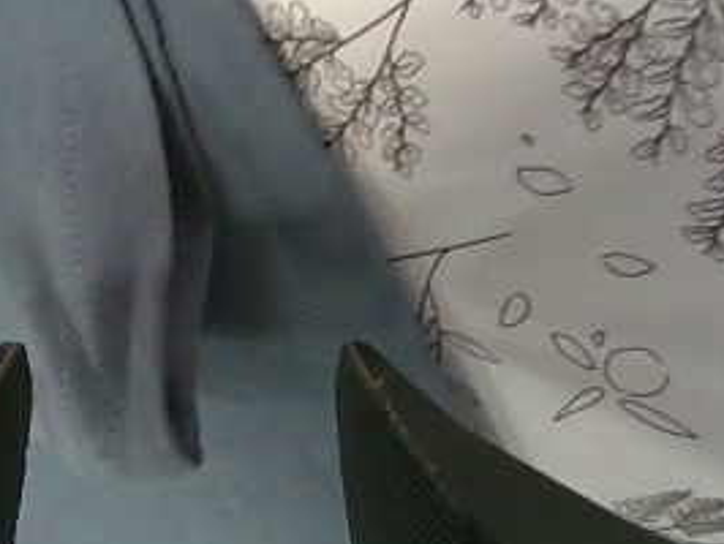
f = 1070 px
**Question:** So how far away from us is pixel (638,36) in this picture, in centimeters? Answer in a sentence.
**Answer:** The depth at pixel (638,36) is 13.2 cm.

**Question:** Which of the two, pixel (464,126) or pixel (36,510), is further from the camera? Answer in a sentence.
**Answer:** Comparing how far pixel (464,126) and pixel (36,510) are from the camera, the farther is pixel (36,510).

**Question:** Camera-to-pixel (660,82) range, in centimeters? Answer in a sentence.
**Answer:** Measured from the camera, pixel (660,82) is 13.3 cm away.

